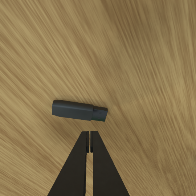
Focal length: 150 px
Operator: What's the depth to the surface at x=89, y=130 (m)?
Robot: Somewhere near 0.146 metres.
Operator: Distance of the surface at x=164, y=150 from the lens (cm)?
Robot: The surface at x=164, y=150 sits about 16.6 centimetres away.
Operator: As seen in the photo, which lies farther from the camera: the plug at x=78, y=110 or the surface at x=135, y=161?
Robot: It's the surface at x=135, y=161.
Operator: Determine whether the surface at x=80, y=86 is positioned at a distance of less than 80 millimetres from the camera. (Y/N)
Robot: N
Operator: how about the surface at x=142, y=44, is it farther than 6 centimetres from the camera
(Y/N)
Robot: Y
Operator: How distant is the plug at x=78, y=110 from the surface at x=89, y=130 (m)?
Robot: My estimate is 0.032 metres.
